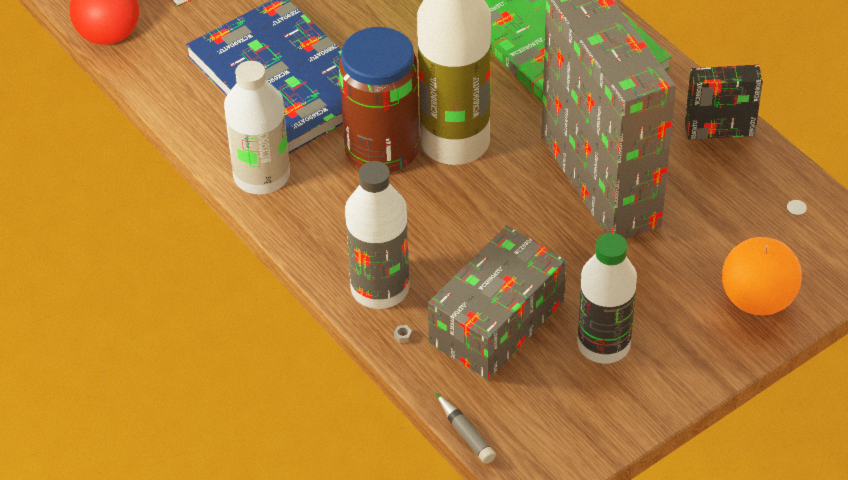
What's the range from the camera to the coin at x=796, y=207? I need it in m. Format: JSON
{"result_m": 2.27}

Give me the range from the camera to the spot at pixel x=753, y=93. I need it in m. Format: JSON
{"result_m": 2.29}

Q: distance between the box at x=723, y=101 and the coin at x=796, y=207? I need it in m. Format: JSON
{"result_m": 0.14}

How far is the nut at x=403, y=330 from the bottle at x=607, y=301? I need it in m. Format: JSON
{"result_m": 0.23}

In this photo, does the bottle at x=607, y=301 lie less than 0.93 metres from the point the shot was taken from? Format: JSON
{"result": false}

Which of these two is further from the camera: the box at x=723, y=101, the spot at pixel x=741, y=60? Format: JSON
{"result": "spot at pixel x=741, y=60"}

